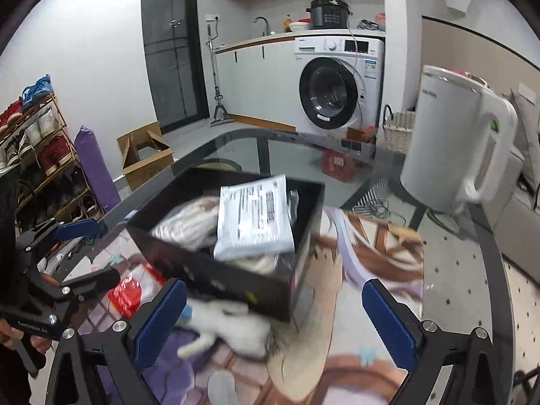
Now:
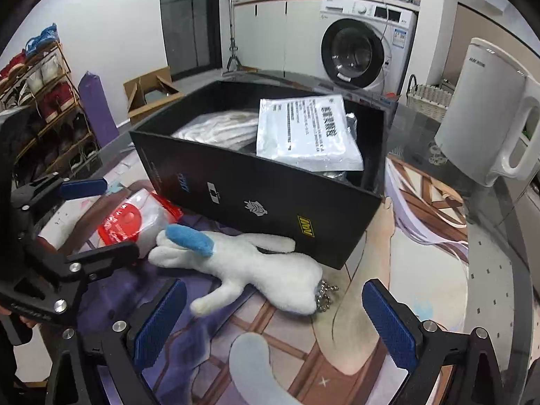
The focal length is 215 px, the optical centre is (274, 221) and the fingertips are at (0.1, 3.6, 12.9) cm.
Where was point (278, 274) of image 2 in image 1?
[237, 331]
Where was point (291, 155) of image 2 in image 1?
[239, 244]
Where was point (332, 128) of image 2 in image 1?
[272, 214]
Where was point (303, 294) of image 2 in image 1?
[255, 344]
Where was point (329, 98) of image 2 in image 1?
[274, 182]
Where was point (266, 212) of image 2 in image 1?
[225, 288]
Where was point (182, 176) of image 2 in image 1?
[166, 260]
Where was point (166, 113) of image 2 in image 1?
[147, 208]
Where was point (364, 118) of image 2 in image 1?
[305, 194]
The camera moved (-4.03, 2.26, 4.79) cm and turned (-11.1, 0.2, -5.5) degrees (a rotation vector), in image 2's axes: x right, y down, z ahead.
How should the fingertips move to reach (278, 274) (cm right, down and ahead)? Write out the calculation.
Match in image 1: (237, 331)
Lens distortion: too large to triangulate
Depth ≈ 12.1 cm
Right of the camera = (x − centre x) × depth ÷ focal length = (278 − 274) × 12.1 ÷ 215 = 0.2 cm
Down from the camera = (y − centre y) × depth ÷ focal length = (274 − 221) × 12.1 ÷ 215 = 3.0 cm
From the fingertips = (right, down, depth) − fingertips = (0.2, 3.0, 12.1) − (0.1, 3.6, 12.9) = (0.1, -0.6, -0.8) cm
If I closed now, would that point be between the fingertips? yes
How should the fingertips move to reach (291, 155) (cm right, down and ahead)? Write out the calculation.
Match in image 1: (239, 244)
Lens distortion: small
With the camera's turn undone = (239, 244) rotated by (11.1, -0.2, 5.5) degrees = (238, 199)
Shift in x = 238 − 291 = -53 px
Pixels from centre = 238 − 274 = -36 px
Depth = (focal length × move right − pixels from centre × move ahead) ÷ shift = (215 × (-4.03) − (-36) × 4.79) ÷ (-53) = (-866.45 − (-172.44)) ÷ (-53) = -694.01 ÷ (-53) = 13.1 cm
Right of the camera ≈ 1.0 cm
Down from the camera ≈ -4.2 cm
From the fingertips = (right, down, depth) − fingertips = (1.0, -4.2, 13.1) − (0.1, 3.6, 12.9) = (0.9, -7.8, 0.2) cm
If I closed now, would that point be between the fingertips? no
